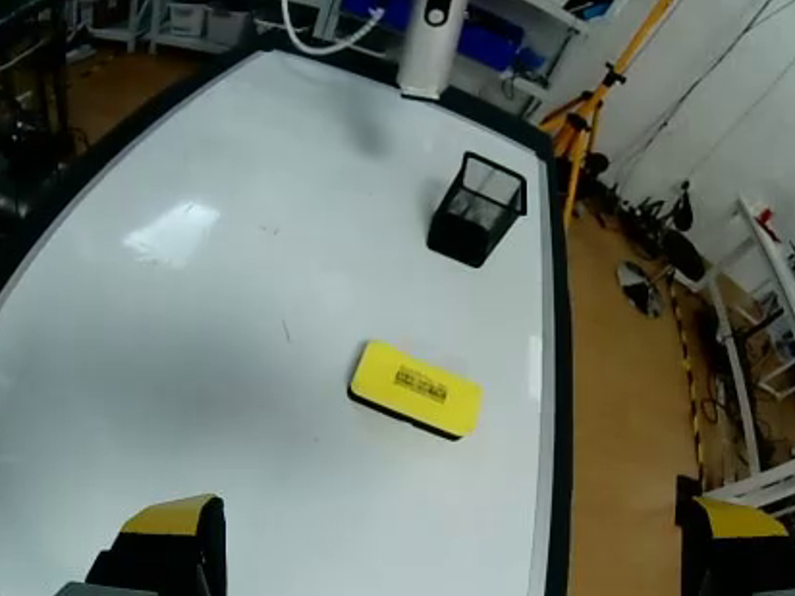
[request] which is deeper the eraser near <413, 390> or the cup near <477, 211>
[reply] the cup
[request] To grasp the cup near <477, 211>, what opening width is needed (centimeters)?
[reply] 7.6 cm
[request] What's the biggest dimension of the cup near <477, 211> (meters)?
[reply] 0.124 m
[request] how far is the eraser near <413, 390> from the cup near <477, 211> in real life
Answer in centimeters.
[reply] 19.9 cm
